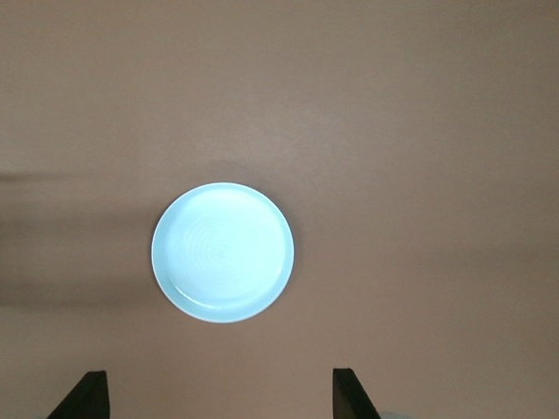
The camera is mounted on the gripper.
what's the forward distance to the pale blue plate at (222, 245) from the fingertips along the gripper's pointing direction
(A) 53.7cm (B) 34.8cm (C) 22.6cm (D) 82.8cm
(B)

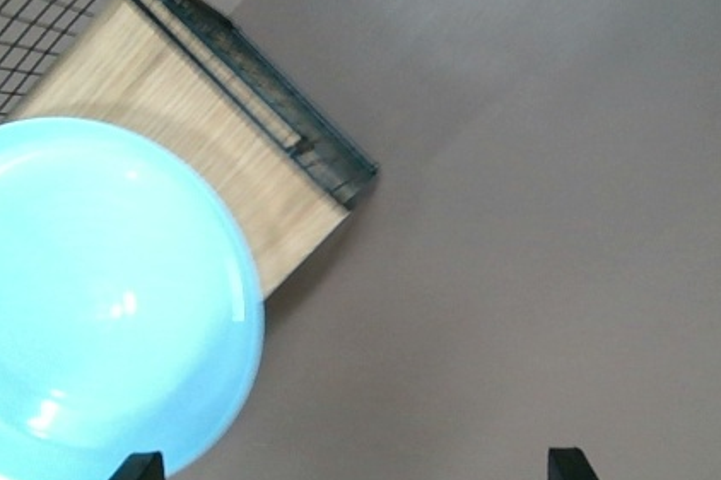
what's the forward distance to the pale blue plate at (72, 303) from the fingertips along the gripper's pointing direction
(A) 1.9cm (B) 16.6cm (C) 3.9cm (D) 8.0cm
(B)

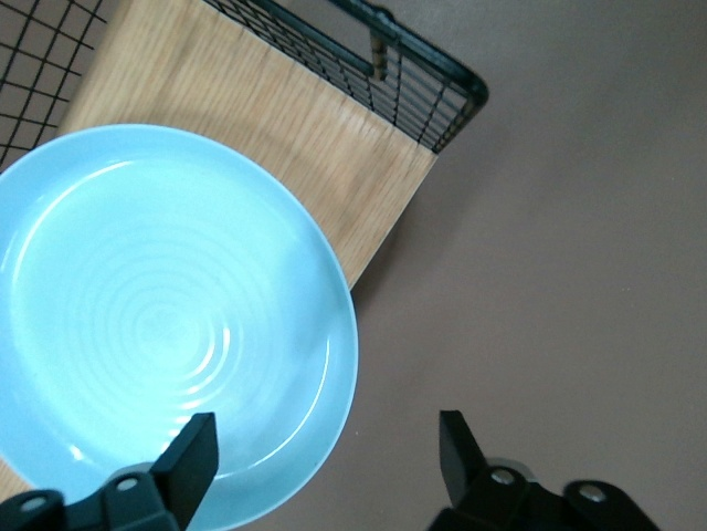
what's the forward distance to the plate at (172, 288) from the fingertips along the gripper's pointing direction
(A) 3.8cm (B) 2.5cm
(A)

